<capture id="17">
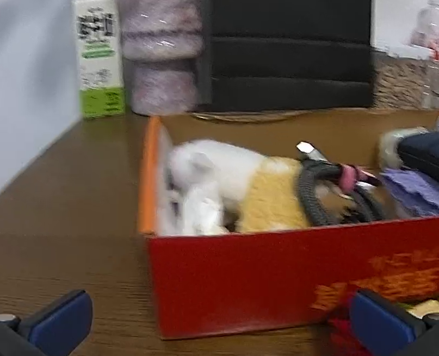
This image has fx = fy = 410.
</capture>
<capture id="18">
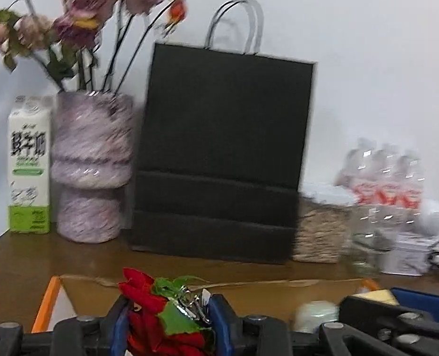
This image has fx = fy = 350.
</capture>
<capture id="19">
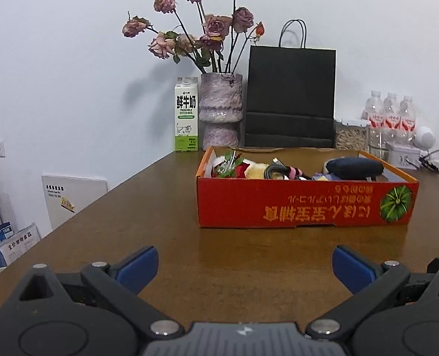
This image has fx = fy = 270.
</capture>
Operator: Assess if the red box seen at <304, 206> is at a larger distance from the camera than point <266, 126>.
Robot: no
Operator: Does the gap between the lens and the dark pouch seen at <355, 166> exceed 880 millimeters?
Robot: no
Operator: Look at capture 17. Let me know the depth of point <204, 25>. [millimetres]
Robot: 639
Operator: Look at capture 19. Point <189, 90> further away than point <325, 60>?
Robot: yes
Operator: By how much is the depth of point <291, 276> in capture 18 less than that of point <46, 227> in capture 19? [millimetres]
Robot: 744
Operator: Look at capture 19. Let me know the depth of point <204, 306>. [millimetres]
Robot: 228
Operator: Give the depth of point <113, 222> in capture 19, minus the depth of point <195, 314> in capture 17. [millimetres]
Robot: 175
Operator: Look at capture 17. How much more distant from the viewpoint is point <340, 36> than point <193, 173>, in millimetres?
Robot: 295
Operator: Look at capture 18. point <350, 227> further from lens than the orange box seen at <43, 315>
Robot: yes
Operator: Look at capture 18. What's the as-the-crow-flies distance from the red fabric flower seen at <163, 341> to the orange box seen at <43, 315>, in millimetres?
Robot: 147
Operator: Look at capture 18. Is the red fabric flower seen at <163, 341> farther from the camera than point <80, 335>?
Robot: yes
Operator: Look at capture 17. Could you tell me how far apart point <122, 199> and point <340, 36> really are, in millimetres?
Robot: 423
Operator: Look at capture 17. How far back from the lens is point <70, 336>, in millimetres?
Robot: 122
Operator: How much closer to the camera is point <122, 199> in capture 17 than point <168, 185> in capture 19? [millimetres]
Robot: 159
